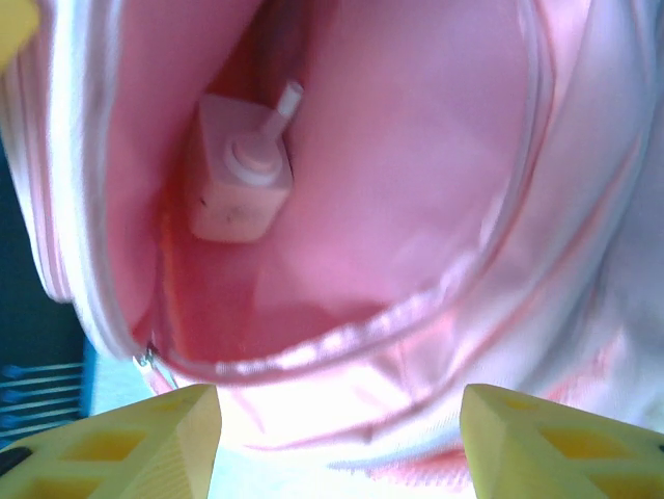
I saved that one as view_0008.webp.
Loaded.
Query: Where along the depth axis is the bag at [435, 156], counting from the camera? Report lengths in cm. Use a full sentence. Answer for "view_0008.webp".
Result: The bag at [435, 156] lies at roughly 15.8 centimetres from the camera.
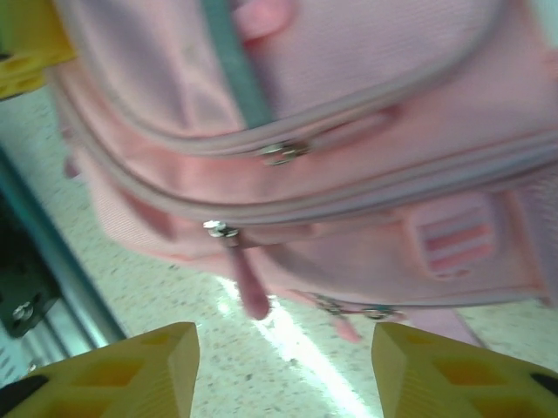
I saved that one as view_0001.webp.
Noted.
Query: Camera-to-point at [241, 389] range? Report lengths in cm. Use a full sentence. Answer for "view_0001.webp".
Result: The estimated depth of the point at [241, 389] from the camera is 24.3 centimetres.
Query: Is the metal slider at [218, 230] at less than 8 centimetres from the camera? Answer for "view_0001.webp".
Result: no
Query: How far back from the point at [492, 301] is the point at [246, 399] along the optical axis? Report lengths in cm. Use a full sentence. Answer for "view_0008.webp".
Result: Taking the point at [492, 301] as the reference, the point at [246, 399] is farther away by 4.8 centimetres.
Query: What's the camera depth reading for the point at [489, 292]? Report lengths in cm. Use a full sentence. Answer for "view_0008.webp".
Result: The point at [489, 292] appears at a camera distance of 13.8 centimetres.
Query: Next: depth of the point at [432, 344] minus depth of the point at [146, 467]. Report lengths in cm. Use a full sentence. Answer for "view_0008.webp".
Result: The depth gap between the point at [146, 467] and the farther point at [432, 344] is 8.6 centimetres.
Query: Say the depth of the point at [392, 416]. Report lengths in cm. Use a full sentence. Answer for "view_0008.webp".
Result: The scene depth at the point at [392, 416] is 15.4 centimetres.
